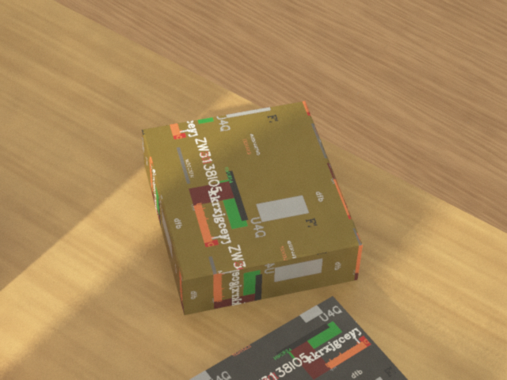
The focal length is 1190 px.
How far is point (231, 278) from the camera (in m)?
0.50
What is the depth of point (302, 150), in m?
0.54
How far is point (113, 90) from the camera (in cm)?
60.3
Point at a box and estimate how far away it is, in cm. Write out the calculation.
Location: (249, 207)
Opposite edges: (159, 223), (338, 186)
Size in pixels = √((338 - 159)² + (223 - 186)²) = 183 px
Real size ≈ 8.2 cm
Distance = focal length × real size / size in pixels = 1190 × 8.2 / 183 = 53.3 cm
